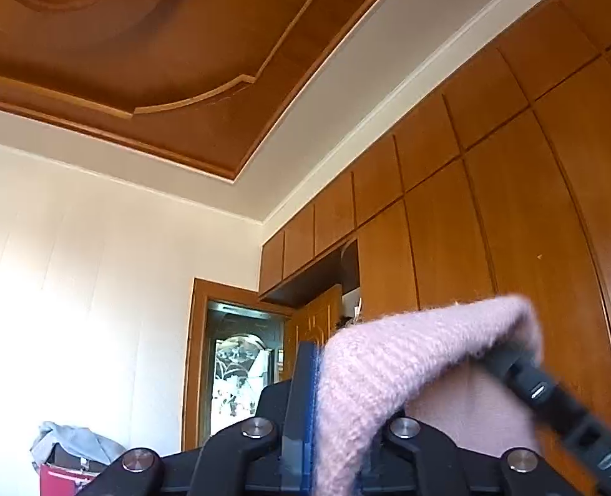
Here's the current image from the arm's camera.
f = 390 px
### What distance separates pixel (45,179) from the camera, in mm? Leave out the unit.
2304

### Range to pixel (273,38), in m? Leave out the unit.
1.675

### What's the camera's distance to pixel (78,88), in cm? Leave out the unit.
183.6

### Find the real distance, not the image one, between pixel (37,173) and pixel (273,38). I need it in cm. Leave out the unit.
197.1

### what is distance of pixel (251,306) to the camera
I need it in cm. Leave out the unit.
272.6

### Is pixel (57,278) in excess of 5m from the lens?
No

